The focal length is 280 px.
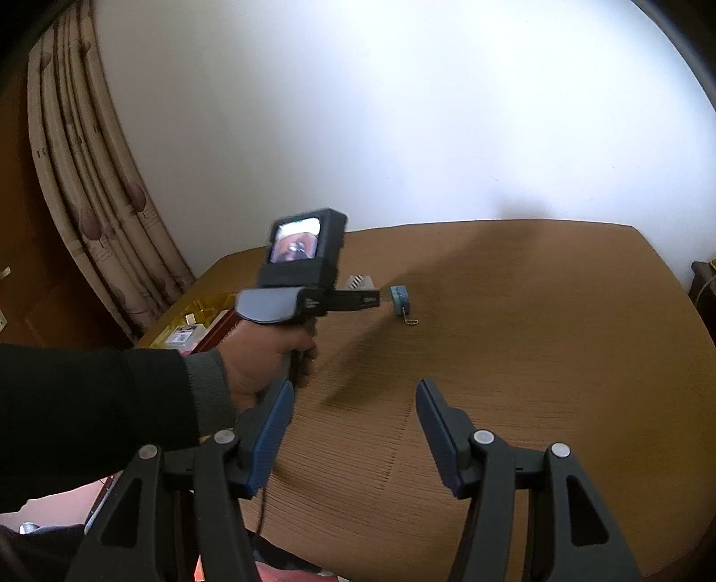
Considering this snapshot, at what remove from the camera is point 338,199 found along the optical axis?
0.644m

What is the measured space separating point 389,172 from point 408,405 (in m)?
0.495

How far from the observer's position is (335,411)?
28.9cm

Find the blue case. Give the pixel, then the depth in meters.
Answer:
(399, 300), 0.371 meters

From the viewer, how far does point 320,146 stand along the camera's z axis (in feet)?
1.849

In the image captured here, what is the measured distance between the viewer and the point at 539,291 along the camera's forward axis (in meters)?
0.332

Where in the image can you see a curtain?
(103, 215)

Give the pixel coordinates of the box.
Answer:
(215, 331)

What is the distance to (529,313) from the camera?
0.308 meters

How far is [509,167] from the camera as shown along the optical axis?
1.479ft

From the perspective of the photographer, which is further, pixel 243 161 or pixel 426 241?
pixel 243 161

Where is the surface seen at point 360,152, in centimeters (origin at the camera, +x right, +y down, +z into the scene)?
(0.9, -35.5, 54.6)

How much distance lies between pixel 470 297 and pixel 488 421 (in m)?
0.192

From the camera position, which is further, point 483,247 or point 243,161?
point 243,161

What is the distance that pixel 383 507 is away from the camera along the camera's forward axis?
0.191m

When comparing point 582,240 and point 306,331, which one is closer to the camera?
point 306,331

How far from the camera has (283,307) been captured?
21.5 centimetres

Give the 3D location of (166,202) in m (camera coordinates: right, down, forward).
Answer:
(-0.739, -0.435, 0.848)

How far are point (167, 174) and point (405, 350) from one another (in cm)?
101.5

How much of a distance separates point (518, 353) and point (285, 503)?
0.286 metres

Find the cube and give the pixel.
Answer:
(360, 281)
